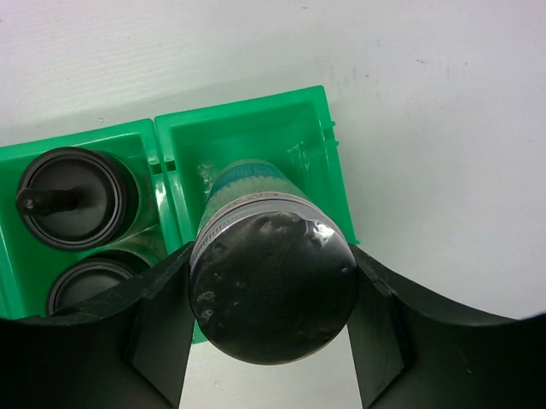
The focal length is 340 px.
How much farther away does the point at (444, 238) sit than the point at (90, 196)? 13.9 cm.
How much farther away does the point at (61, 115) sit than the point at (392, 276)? 19.4 cm.
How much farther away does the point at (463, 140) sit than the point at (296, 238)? 21.9 cm.
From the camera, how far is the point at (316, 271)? 11.0 cm.
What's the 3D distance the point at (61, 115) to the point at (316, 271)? 28.8 cm.
